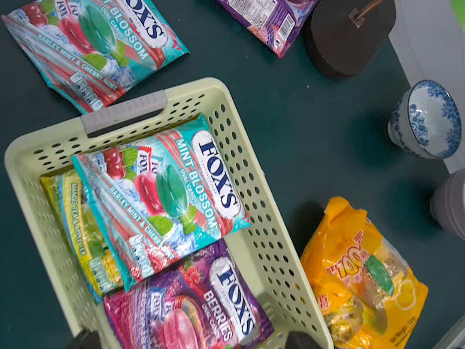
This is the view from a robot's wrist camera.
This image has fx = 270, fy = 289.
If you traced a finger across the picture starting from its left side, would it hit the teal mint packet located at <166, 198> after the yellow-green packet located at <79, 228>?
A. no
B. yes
B
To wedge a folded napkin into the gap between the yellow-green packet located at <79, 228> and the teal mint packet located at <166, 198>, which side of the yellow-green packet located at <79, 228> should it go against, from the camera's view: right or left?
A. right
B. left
A
